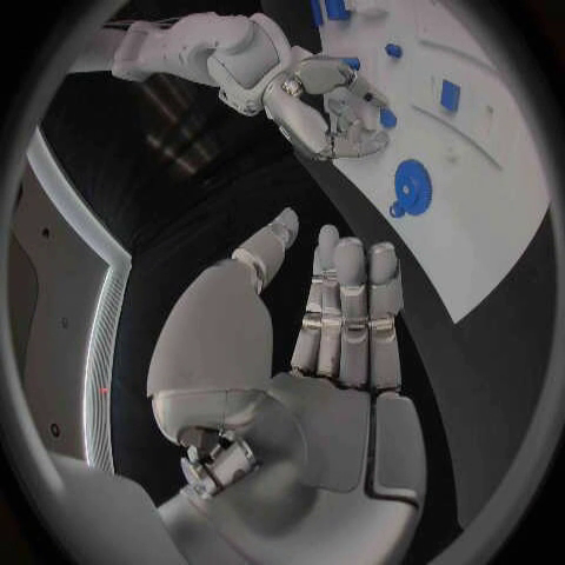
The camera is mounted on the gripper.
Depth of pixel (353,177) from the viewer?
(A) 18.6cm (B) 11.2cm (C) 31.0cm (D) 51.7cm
(C) 31.0cm
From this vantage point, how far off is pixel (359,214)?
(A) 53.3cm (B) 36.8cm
(B) 36.8cm
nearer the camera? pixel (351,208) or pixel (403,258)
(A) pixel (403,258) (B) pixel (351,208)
(A) pixel (403,258)
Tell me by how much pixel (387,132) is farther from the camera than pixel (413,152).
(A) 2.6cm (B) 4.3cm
(A) 2.6cm
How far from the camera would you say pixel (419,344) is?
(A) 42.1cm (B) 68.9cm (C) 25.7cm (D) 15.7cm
(C) 25.7cm
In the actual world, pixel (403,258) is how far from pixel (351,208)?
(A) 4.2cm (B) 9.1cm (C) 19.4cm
(C) 19.4cm
